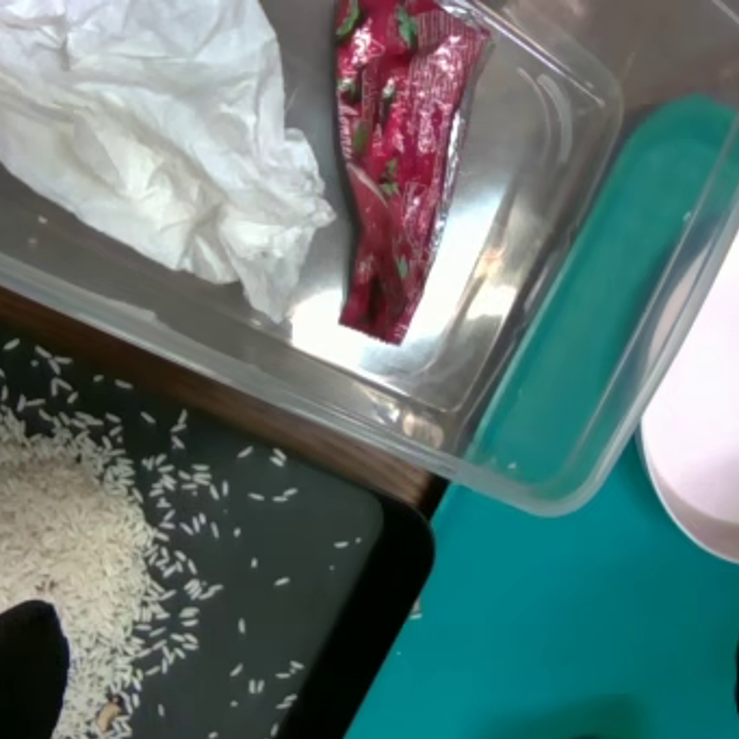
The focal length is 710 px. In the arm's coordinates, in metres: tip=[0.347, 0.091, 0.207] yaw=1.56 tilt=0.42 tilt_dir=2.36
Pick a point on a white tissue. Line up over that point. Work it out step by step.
White tissue: pixel (115, 94)
Going straight down, the gripper lands at: (256, 397)
Offset right in the picture ≈ -0.046 m
Offset up in the picture ≈ 0.109 m
Picture right, in the arm's axes = (cos(yaw), sin(yaw)) = (cos(1.56), sin(1.56)) = (0.011, 1.000)
Picture up, in the arm's axes = (-sin(yaw), cos(yaw)) = (-1.000, 0.011)
Move = offset right × picture right + offset up × picture up = -0.046 × (0.011, 1.000) + 0.109 × (-1.000, 0.011) = (-0.110, -0.045) m
Goal = tip + move = (0.347, 0.091) + (-0.110, -0.045) = (0.237, 0.046) m
Distance to move = √((-0.110)² + (-0.045)²) = 0.119 m
Lined up before the move (within 0.02 m)? 0.119 ≥ 0.02, so no
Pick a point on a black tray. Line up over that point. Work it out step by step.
Black tray: pixel (323, 620)
Going straight down, the gripper lands at: (256, 397)
Offset right in the picture ≈ 0.029 m
Offset up in the picture ≈ -0.107 m
Picture right, in the arm's axes = (cos(yaw), sin(yaw)) = (cos(1.56), sin(1.56)) = (0.011, 1.000)
Picture up, in the arm's axes = (-sin(yaw), cos(yaw)) = (-1.000, 0.011)
Move = offset right × picture right + offset up × picture up = 0.029 × (0.011, 1.000) + (-0.107) × (-1.000, 0.011) = (0.107, 0.028) m
Goal = tip + move = (0.347, 0.091) + (0.107, 0.028) = (0.454, 0.119) m
Distance to move = √(0.107² + 0.028²) = 0.111 m
Lined up before the move (within 0.02 m)? 0.111 ≥ 0.02, so no
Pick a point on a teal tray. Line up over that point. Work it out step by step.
Teal tray: pixel (568, 646)
Going straight down, the gripper lands at: (256, 397)
Offset right in the picture ≈ 0.158 m
Offset up in the picture ≈ -0.138 m
Picture right, in the arm's axes = (cos(yaw), sin(yaw)) = (cos(1.56), sin(1.56)) = (0.011, 1.000)
Picture up, in the arm's axes = (-sin(yaw), cos(yaw)) = (-1.000, 0.011)
Move = offset right × picture right + offset up × picture up = 0.158 × (0.011, 1.000) + (-0.138) × (-1.000, 0.011) = (0.140, 0.156) m
Goal = tip + move = (0.347, 0.091) + (0.140, 0.156) = (0.487, 0.247) m
Distance to move = √(0.140² + 0.156²) = 0.210 m
Lined up before the move (within 0.02 m)? 0.210 ≥ 0.02, so no
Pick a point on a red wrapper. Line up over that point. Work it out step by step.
Red wrapper: pixel (410, 50)
Going straight down, the gripper lands at: (256, 397)
Offset right in the picture ≈ 0.056 m
Offset up in the picture ≈ 0.131 m
Picture right, in the arm's axes = (cos(yaw), sin(yaw)) = (cos(1.56), sin(1.56)) = (0.011, 1.000)
Picture up, in the arm's axes = (-sin(yaw), cos(yaw)) = (-1.000, 0.011)
Move = offset right × picture right + offset up × picture up = 0.056 × (0.011, 1.000) + 0.131 × (-1.000, 0.011) = (-0.130, 0.057) m
Goal = tip + move = (0.347, 0.091) + (-0.130, 0.057) = (0.217, 0.148) m
Distance to move = √((-0.130)² + 0.057²) = 0.142 m
Lined up before the move (within 0.02 m)? 0.142 ≥ 0.02, so no
